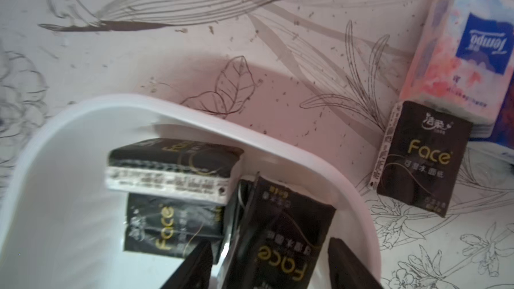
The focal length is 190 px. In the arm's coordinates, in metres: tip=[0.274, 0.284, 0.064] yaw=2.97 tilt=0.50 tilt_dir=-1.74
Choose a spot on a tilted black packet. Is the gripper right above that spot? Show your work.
Tilted black packet: pixel (286, 210)
Where the gripper would land: (272, 247)
Gap right in the image ≈ 0.007 m
Gap up in the image ≈ 0.018 m
Image right, in the arm's axes = (cos(yaw), sin(yaw)) = (cos(2.97), sin(2.97)) = (-0.985, 0.171)
Image up, in the arm's axes = (-sin(yaw), cos(yaw)) = (-0.171, -0.985)
Move = gap right * image right + gap up * image up = 0.007 * (-0.985, 0.171) + 0.018 * (-0.171, -0.985) = (-0.010, -0.017) m
Target = tip + move = (0.274, 0.284) + (-0.010, -0.017) = (0.264, 0.267) m
Length of the move = sqrt((-0.010)^2 + (-0.017)^2) = 0.01972 m
Lined up (within 0.02 m)? 0.01972 < 0.02, so yes
